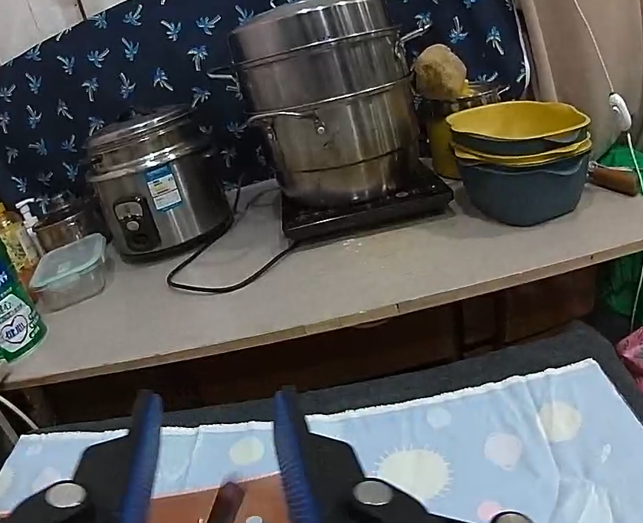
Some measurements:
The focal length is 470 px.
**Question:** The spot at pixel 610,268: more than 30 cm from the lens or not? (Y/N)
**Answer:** Y

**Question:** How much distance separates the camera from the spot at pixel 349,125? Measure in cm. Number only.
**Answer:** 69.3

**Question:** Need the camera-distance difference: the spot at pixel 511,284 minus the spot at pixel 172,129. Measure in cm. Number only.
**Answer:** -22.5

